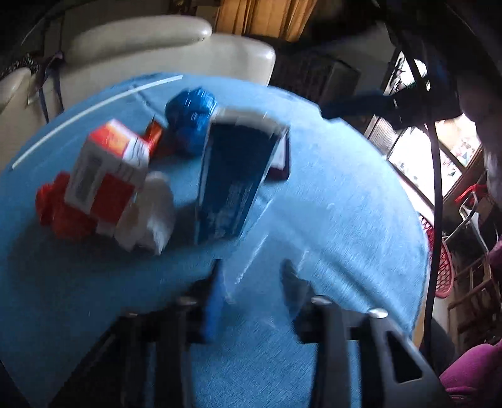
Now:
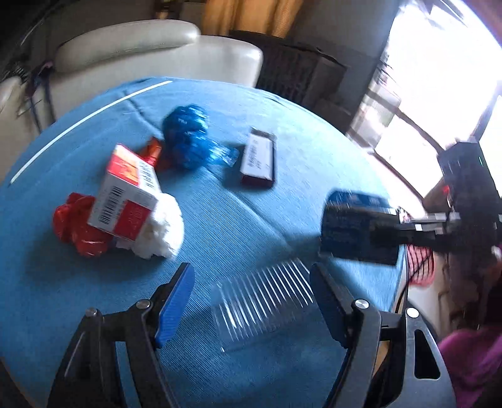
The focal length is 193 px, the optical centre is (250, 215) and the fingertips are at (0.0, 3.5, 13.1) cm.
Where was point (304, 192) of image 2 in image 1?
[320, 187]
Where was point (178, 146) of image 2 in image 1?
[181, 130]
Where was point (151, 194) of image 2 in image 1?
[134, 167]
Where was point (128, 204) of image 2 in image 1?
[107, 177]
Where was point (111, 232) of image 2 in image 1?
[89, 212]
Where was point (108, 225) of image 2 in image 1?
[85, 202]
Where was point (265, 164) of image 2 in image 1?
[279, 153]
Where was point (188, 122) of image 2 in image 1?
[192, 104]
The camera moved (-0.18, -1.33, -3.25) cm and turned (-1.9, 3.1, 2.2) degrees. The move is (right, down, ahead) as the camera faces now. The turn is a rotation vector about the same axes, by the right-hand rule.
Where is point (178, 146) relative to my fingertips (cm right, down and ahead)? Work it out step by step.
Same point in image 1: (181, 130)
Lens distortion: too large to triangulate
Depth by eye ≈ 21.4 cm
Right of the camera ≈ -8.9 cm
Down from the camera ≈ -8.5 cm
Offset = (right, down, depth) - fingertips = (-8.9, -8.5, 21.4) - (0.0, 3.5, 13.1) = (-8.9, -12.0, 8.3) cm
Is that point where the fingertips would close? no
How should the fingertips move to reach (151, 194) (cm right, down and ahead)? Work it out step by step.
Same point in image 1: (134, 167)
Lens distortion: too large to triangulate
Depth by eye ≈ 11.9 cm
Right of the camera ≈ -6.8 cm
Down from the camera ≈ -1.4 cm
Offset = (right, down, depth) - fingertips = (-6.8, -1.4, 11.9) - (0.0, 3.5, 13.1) = (-6.8, -4.9, -1.2) cm
Is that point where the fingertips would close? no
